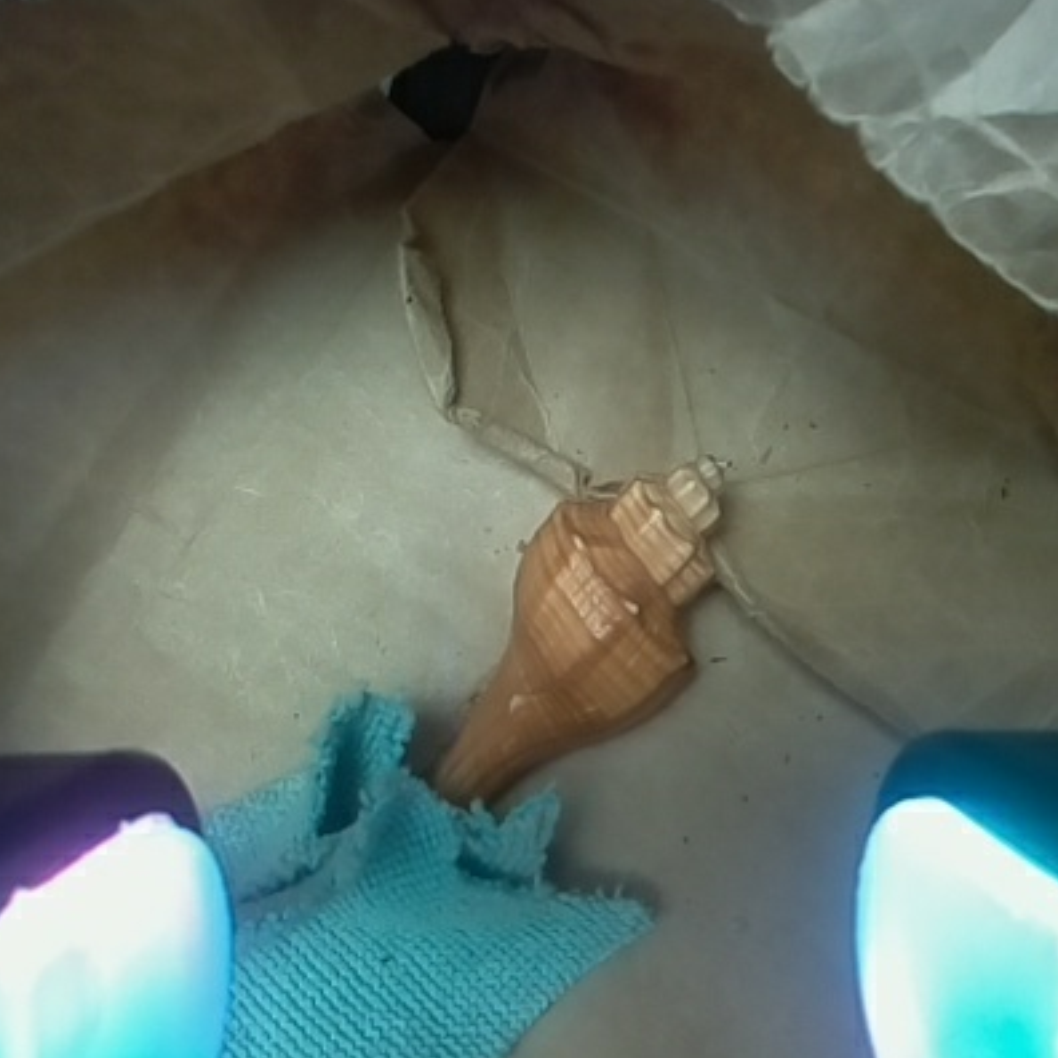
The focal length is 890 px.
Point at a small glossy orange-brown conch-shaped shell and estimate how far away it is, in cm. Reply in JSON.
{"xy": [605, 629], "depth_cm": 13.1}
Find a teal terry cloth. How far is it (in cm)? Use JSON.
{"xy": [383, 949], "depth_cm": 13.9}
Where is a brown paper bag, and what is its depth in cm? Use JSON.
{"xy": [185, 410], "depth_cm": 16.0}
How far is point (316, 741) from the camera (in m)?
0.15
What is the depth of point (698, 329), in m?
0.16
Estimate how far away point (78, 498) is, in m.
0.16
